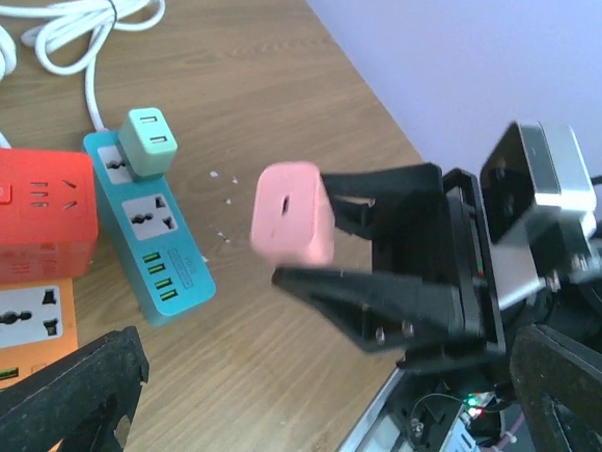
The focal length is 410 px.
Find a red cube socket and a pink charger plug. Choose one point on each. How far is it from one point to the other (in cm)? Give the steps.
Red cube socket: pixel (46, 210), depth ≈ 22.0 cm
Pink charger plug: pixel (292, 233), depth ≈ 16.2 cm
Gap across the image ≈ 13.9 cm
Depth gap = 22.0 − 16.2 = 5.8 cm
Straight-line distance = √(gap across the image² + depth gap²) = √(13.9² + 5.8²) = 15.1 cm
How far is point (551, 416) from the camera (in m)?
0.081
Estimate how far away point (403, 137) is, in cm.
64.8
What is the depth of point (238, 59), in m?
0.505
